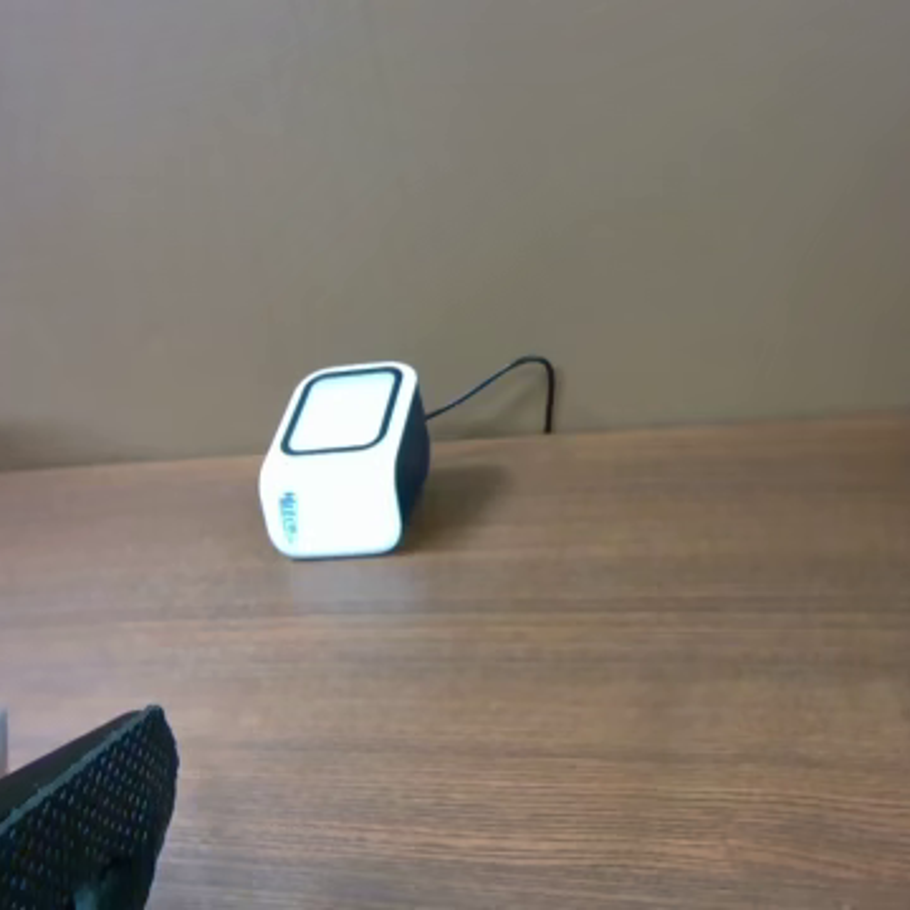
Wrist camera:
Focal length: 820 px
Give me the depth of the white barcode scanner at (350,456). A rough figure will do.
503 millimetres

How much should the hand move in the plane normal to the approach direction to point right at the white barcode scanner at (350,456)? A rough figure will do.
137 millimetres to the left / 140 millimetres down

